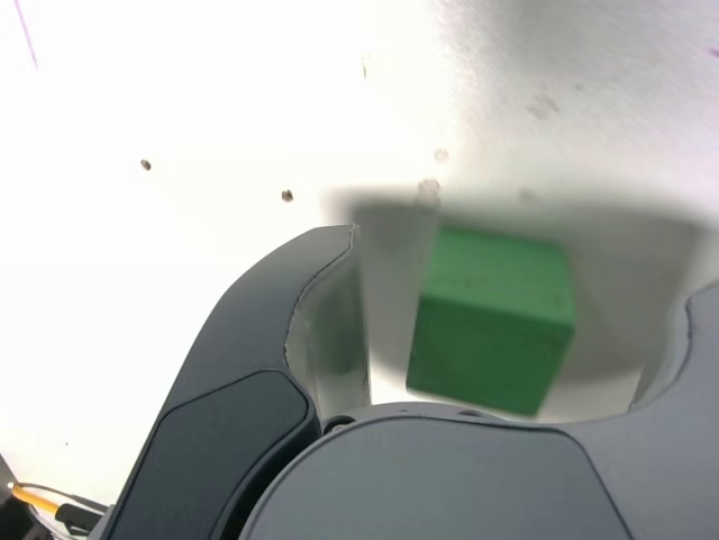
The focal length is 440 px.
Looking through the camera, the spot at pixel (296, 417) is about 2.7 in away.
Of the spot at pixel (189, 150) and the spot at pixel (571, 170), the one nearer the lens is the spot at pixel (571, 170).
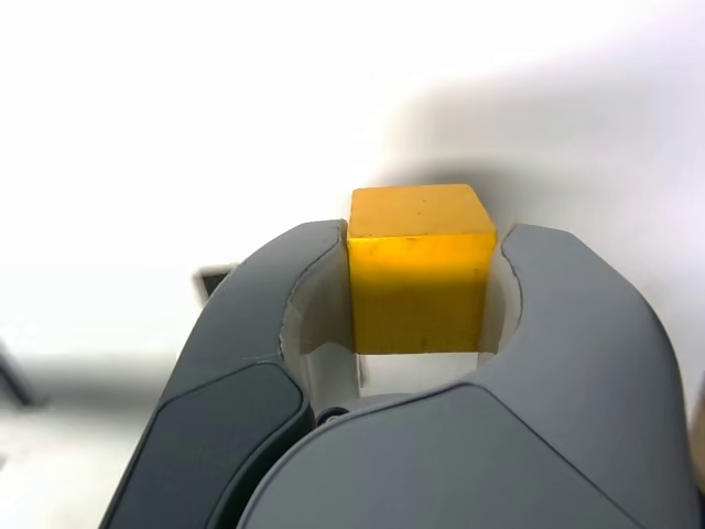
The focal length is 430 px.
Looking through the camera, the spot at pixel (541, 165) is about 9.1 in away.
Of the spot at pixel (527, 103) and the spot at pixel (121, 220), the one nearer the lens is the spot at pixel (527, 103).
